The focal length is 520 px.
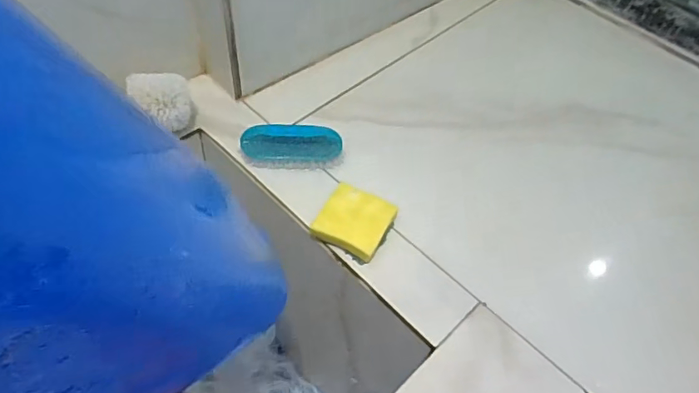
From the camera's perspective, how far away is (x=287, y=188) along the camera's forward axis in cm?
61.8

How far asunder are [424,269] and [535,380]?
0.155 metres

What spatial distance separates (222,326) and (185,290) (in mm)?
48

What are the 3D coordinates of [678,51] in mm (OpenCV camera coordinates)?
(536, -236, 842)

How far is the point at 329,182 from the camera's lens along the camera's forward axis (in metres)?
0.625

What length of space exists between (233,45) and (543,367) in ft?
1.664

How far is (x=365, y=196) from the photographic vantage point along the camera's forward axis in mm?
586

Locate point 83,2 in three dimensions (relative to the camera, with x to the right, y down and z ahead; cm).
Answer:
(-28.1, -20.5, 54.6)

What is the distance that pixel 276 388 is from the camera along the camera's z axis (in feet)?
2.757

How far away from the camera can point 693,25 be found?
81.5 cm

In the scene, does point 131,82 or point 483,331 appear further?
point 131,82

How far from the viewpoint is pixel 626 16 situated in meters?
0.875

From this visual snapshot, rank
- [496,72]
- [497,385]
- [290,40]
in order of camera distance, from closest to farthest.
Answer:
[497,385] → [290,40] → [496,72]

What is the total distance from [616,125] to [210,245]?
2.106 feet

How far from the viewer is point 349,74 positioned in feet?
2.422

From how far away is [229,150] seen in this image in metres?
0.662

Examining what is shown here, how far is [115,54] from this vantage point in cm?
59.8

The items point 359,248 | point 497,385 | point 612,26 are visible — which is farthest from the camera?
point 612,26

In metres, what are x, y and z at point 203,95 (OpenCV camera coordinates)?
(-0.195, -0.135, 0.690)

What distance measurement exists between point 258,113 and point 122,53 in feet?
0.578

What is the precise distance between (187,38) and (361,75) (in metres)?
0.239

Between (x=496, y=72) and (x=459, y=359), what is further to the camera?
(x=496, y=72)

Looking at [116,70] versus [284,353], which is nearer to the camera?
[116,70]
